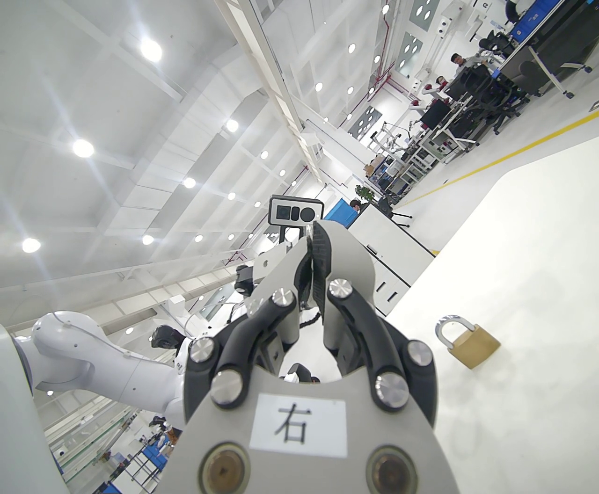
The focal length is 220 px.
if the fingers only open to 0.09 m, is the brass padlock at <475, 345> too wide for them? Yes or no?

no

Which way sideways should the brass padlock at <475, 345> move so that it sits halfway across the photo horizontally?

left

